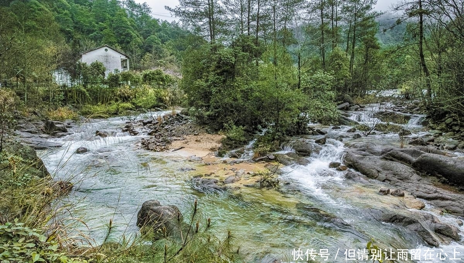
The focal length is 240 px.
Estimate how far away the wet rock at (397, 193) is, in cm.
616.4
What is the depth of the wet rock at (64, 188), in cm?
368.4
